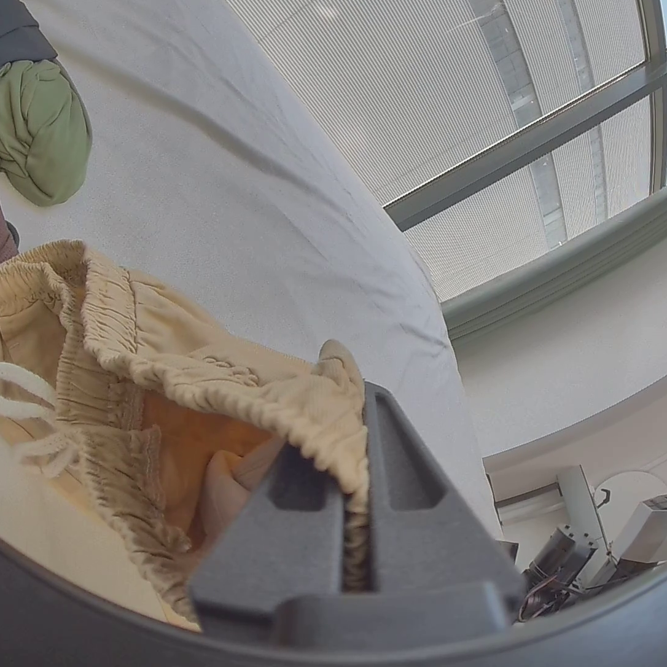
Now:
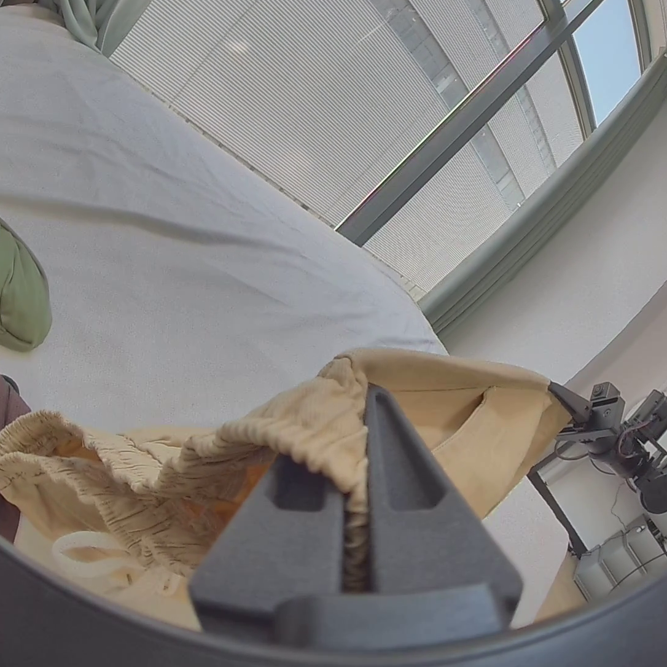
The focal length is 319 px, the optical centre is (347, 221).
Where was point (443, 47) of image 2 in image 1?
[533, 62]
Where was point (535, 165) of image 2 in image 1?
[588, 209]
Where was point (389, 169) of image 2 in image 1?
[446, 168]
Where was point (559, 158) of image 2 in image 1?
[614, 209]
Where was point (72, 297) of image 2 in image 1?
[114, 167]
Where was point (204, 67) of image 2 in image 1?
[295, 14]
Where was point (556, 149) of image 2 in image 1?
[613, 200]
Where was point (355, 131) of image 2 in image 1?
[424, 120]
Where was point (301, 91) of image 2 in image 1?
[383, 64]
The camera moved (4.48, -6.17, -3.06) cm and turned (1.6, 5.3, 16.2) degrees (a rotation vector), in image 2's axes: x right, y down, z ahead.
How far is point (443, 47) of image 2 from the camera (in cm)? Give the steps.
In image 1: (533, 62)
Lens distortion: too large to triangulate
Estimated depth ≈ 133.1 cm
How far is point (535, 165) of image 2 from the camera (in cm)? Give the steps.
In image 1: (588, 209)
Lens distortion: too large to triangulate
Estimated depth ≈ 178.6 cm
